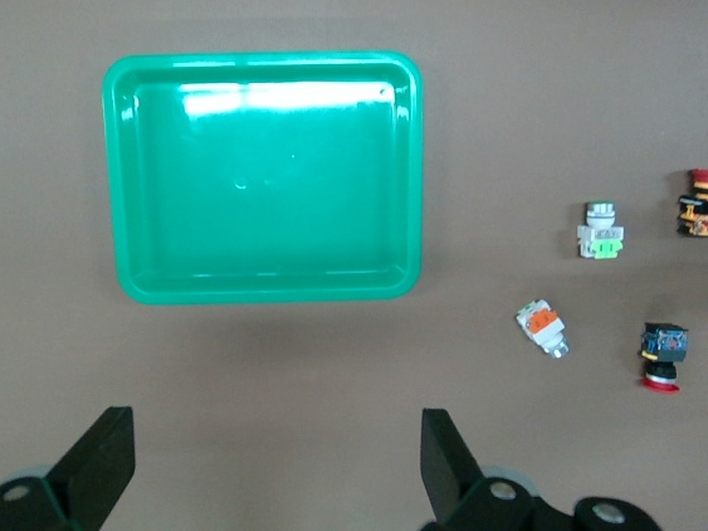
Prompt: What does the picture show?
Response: A robot gripper's view of an empty green tray and four small colourful toy-like pieces on a plain surface.

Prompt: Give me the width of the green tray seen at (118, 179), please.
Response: approx. 331 mm

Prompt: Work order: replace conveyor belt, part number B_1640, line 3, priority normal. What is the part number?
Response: The part number is B_1640.

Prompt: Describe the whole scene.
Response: A shiny green rectangular tray sits empty on a grey-brown surface, with bright light reflecting off it. Four small multicoloured toy-like pieces are scattered to its right, one of them cut off by the photo's edge. Two black gripper fingers reach in from the bottom.

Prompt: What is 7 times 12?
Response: 84

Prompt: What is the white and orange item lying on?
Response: It is lying directly on the flat grey-brown surface.

